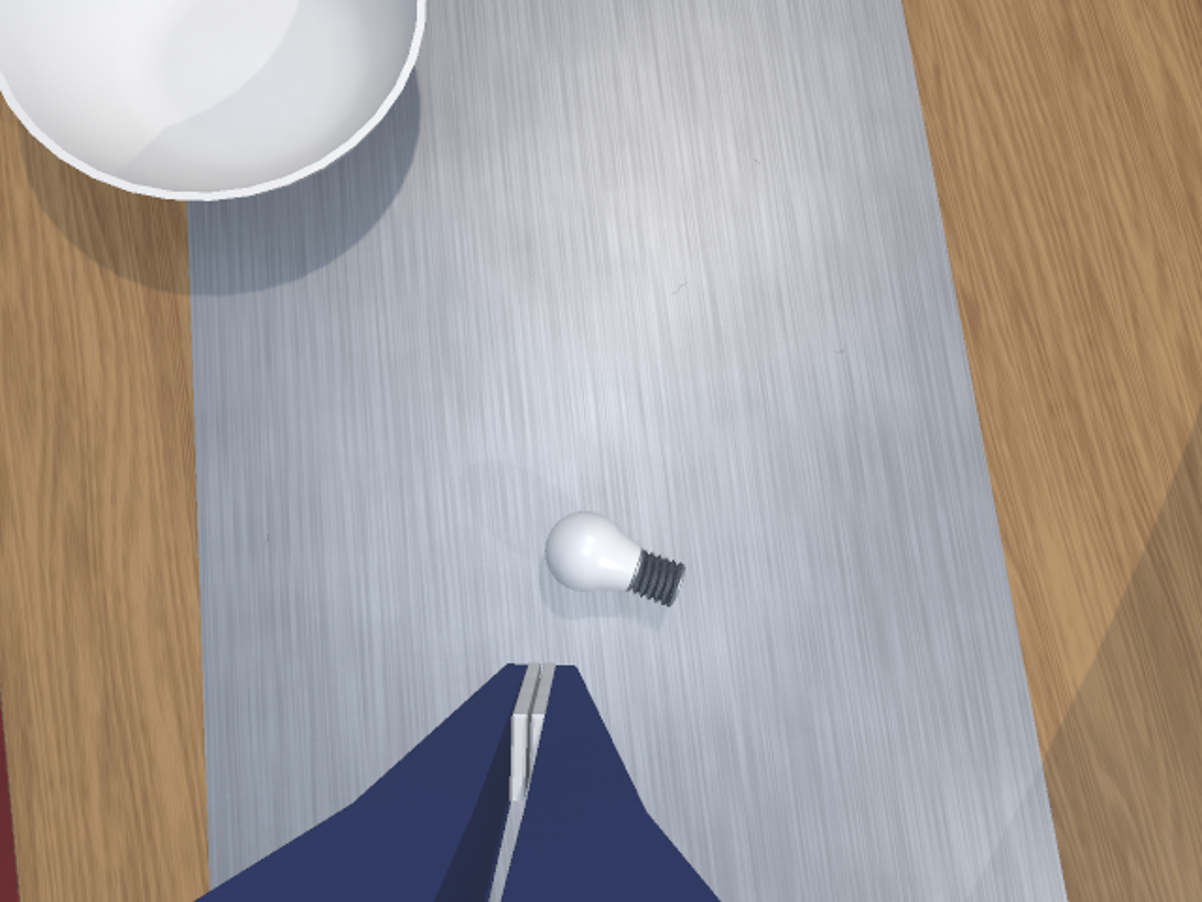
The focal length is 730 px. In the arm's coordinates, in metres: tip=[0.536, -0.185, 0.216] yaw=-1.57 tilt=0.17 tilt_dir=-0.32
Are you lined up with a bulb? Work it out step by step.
Bulb: at (607, 560)
Spot straight below the gripper: (548, 630)
Offset right in the picture ≈ 0.019 m
Offset up in the picture ≈ 0.026 m
Picture right, in the arm's axes = (cos(yaw), sin(yaw)) = (cos(-1.57), sin(-1.57)) = (0.001, -1.000)
Picture up, in the arm's axes = (-sin(yaw), cos(yaw)) = (1.000, 0.001)
Move = offset right × picture right + offset up × picture up = 0.019 × (0.001, -1.000) + 0.026 × (1.000, 0.001) = (0.026, -0.019) m
New position = tip + move = (0.536, -0.185) + (0.026, -0.019) = (0.562, -0.204) m
Length of the move = √(0.026² + (-0.019)²) = 0.032 m
Lined up (within 0.02 m)? 0.032 ≥ 0.02, so no
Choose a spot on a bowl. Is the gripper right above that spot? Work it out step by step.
Bowl: at (205, 87)
Spot straight below the gripper: (548, 630)
Offset right in the picture ≈ -0.145 m
Offset up in the picture ≈ 0.206 m
Picture right, in the arm's axes = (cos(yaw), sin(yaw)) = (cos(-1.57), sin(-1.57)) = (0.001, -1.000)
Picture up, in the arm's axes = (-sin(yaw), cos(yaw)) = (1.000, 0.001)
Move = offset right × picture right + offset up × picture up = -0.145 × (0.001, -1.000) + 0.206 × (1.000, 0.001) = (0.206, 0.145) m
New position = tip + move = (0.536, -0.185) + (0.206, 0.145) = (0.742, -0.040) m
Length of the move = √(0.206² + 0.145²) = 0.252 m
Lined up (within 0.02 m)? 0.252 ≥ 0.02, so no
